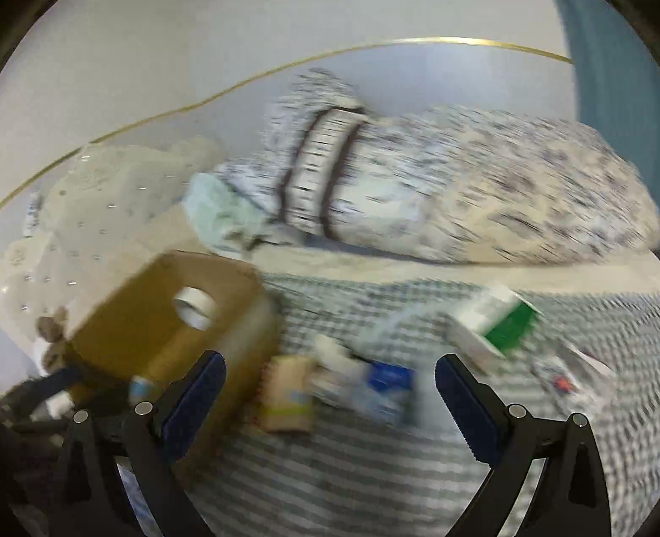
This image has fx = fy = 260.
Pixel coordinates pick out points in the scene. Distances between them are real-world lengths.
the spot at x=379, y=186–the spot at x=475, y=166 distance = 7.7 inches
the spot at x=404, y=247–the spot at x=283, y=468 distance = 15.4 inches
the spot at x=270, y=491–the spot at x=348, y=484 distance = 3.3 inches
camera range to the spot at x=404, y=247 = 17.9 inches
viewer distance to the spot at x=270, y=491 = 7.7 inches
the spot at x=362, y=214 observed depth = 17.5 inches
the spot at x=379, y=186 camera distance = 17.2 inches
